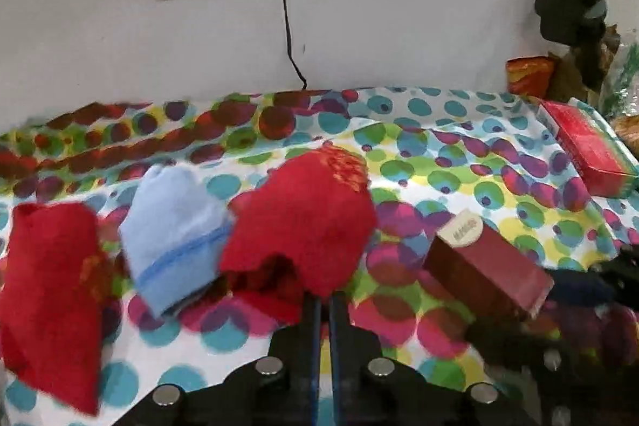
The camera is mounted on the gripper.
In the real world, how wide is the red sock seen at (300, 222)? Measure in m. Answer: 0.058 m
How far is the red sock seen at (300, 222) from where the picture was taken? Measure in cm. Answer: 13.4 cm
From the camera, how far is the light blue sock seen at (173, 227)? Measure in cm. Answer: 13.8 cm
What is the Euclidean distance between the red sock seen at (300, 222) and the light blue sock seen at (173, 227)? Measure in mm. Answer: 58 mm
